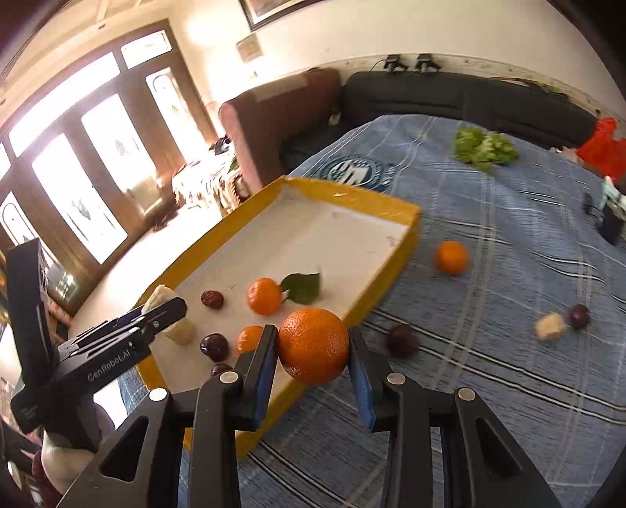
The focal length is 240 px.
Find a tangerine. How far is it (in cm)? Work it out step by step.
Position in the image: (313, 342)
Edge pixels: (278, 345), (349, 345)
Apparent span = 349 - 278 = 71 px
Actual span ~ 3.1 cm
Depth = focal length * actual span / apparent span = 240 * 3.1 / 71 = 10.5 cm
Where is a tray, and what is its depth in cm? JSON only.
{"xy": [353, 235], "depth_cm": 28.6}
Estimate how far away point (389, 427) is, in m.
0.06
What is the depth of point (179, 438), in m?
0.06
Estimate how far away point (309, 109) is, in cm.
129.5
